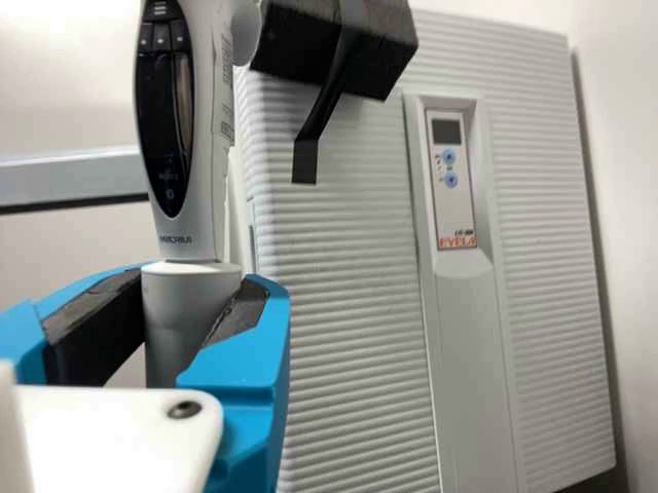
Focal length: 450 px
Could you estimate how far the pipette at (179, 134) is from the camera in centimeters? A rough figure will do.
11 cm
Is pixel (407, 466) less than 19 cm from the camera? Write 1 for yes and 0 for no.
0
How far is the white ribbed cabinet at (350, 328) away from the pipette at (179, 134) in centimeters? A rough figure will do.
25 cm
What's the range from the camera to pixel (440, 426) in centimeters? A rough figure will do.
35 cm
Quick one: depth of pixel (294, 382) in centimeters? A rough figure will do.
32 cm
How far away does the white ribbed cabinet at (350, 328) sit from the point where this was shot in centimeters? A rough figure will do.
34 cm
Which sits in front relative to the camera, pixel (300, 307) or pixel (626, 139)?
pixel (300, 307)
